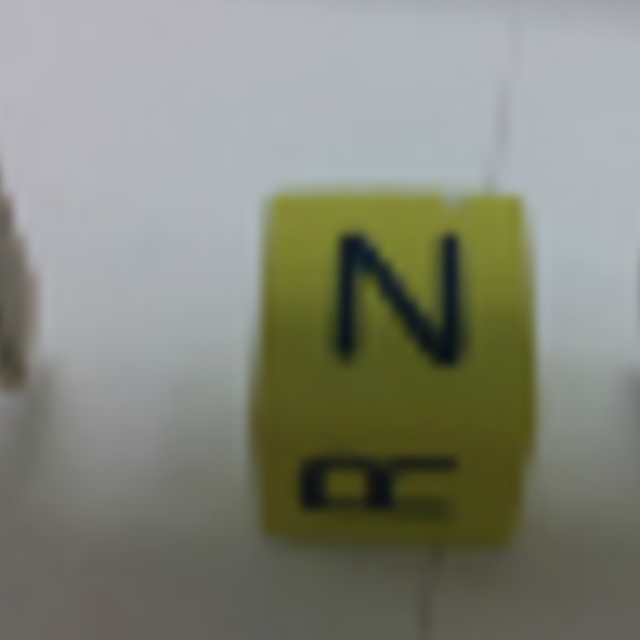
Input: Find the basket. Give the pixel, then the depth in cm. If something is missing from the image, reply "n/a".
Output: n/a
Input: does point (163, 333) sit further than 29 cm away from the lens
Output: No
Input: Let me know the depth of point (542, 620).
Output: 18.2 cm
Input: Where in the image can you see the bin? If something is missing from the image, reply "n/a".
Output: n/a
